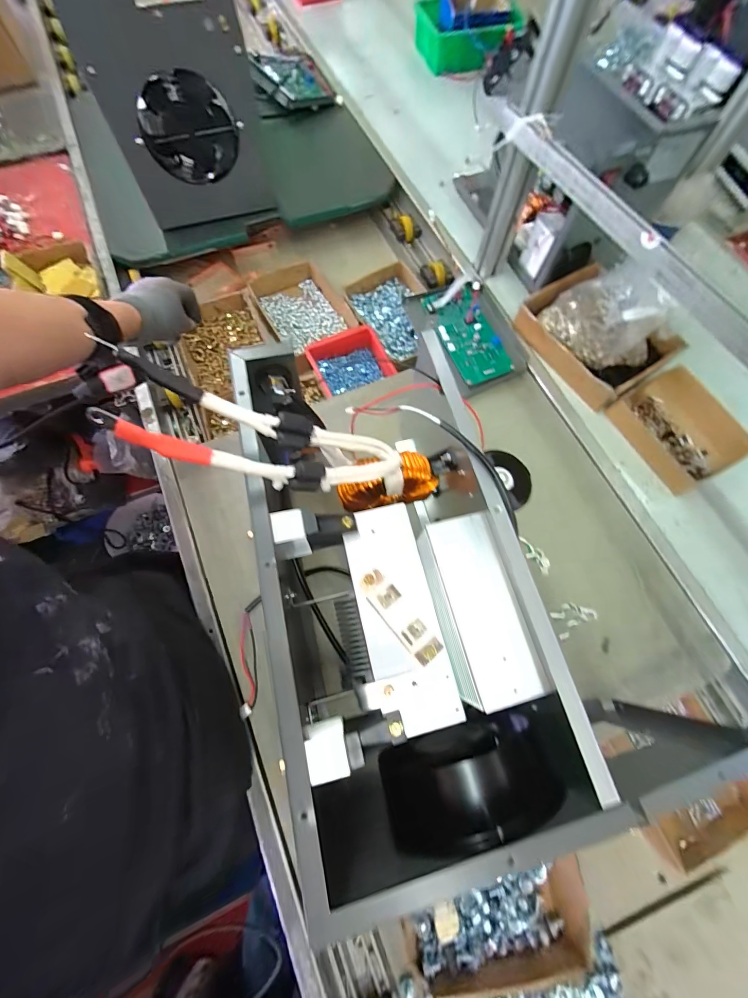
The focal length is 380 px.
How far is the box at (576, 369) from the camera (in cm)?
58.9
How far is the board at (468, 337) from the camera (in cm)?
64.9
